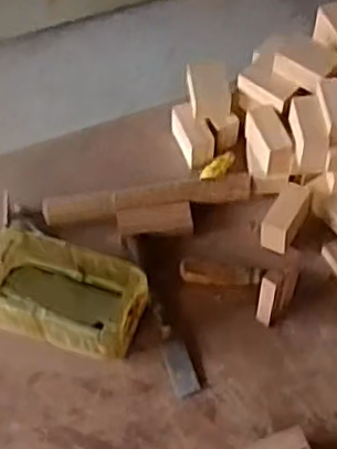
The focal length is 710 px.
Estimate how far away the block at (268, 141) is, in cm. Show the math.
Endpoints: (264, 105), (272, 177)
Actual size: about 7.9 cm
Apparent size = sqrt((272 - 264)^2 + (177 - 105)^2) = 72 px
Depth = focal length * actual size / apparent size = 710 * 7.9 / 72 = 77.9 cm
